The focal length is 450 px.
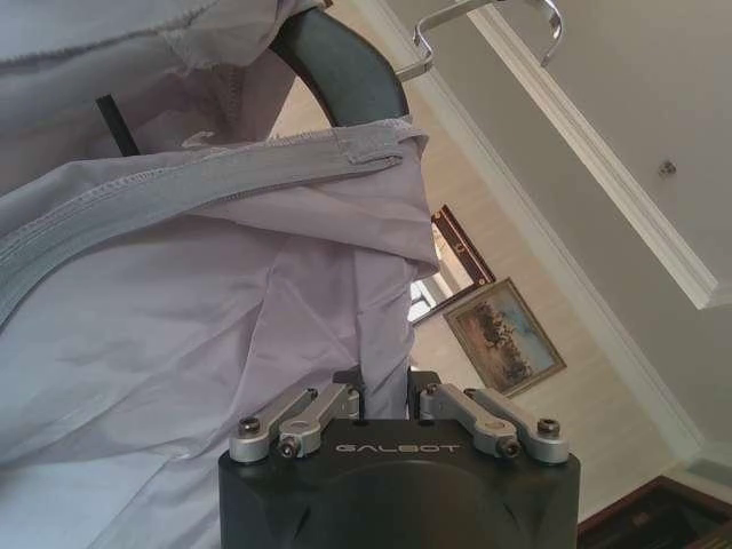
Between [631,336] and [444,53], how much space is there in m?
2.71

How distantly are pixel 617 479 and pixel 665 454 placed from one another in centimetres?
39.8

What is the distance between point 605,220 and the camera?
113.99 inches

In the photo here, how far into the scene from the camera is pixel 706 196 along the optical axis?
7.320 feet

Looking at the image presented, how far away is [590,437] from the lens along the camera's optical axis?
3.33 metres

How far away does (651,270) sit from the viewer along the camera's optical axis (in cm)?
273.1

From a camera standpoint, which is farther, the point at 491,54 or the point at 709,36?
the point at 491,54

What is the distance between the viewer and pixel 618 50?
2242 millimetres

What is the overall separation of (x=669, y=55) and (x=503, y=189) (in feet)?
6.00

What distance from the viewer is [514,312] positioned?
356.7 centimetres

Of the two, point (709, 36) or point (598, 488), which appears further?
point (598, 488)

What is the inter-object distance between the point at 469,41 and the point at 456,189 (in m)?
1.14

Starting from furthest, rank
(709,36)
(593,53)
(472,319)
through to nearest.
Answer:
1. (472,319)
2. (593,53)
3. (709,36)

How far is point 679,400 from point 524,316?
123.8cm

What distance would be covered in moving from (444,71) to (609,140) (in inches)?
67.54

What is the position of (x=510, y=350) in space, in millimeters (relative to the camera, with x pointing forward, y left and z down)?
(3513, -1182, 575)

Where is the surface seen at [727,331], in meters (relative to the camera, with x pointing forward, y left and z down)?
(2.402, -1.995, 0.291)

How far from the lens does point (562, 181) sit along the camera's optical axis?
313.1 cm

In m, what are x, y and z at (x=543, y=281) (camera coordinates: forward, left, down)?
(3.604, -1.481, 0.035)

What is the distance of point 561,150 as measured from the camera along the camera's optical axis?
2.95 meters

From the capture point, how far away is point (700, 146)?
2.11m

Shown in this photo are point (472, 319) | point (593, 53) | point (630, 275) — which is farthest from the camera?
point (472, 319)
